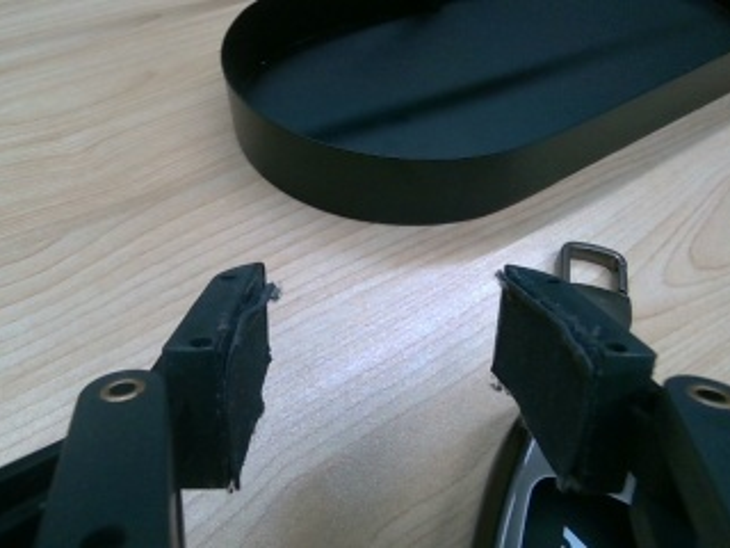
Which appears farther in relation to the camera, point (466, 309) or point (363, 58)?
point (363, 58)

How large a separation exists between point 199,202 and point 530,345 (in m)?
0.140

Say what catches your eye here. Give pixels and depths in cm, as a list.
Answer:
- fob (534, 503): 11.1 cm

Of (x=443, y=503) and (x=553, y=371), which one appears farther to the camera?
(x=443, y=503)

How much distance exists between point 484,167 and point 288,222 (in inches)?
2.80

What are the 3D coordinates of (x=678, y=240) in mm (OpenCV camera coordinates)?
(112, -12, 183)

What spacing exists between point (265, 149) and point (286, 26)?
0.097 meters

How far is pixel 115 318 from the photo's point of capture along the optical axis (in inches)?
6.04

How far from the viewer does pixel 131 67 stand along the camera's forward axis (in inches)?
9.60

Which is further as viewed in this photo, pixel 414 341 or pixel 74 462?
pixel 414 341

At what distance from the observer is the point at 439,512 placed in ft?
0.406

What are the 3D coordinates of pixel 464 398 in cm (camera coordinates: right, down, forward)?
(2.8, 3.5, 14.2)

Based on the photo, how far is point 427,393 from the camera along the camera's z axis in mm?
143

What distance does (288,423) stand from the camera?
13.5 cm

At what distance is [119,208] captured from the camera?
0.183 m

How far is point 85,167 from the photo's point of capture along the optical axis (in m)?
0.196

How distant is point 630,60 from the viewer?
0.846ft

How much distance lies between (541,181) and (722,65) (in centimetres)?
10.1
